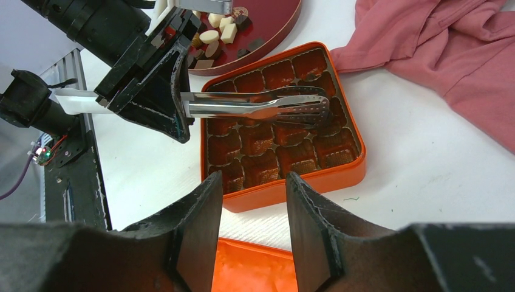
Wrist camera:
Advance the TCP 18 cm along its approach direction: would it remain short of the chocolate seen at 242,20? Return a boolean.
True
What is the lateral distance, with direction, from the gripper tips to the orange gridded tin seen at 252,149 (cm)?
0.3 cm to the left, more or less.
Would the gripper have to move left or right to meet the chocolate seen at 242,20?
It's left for the chocolate seen at 242,20.
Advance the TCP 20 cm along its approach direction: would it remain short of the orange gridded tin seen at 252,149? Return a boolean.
False
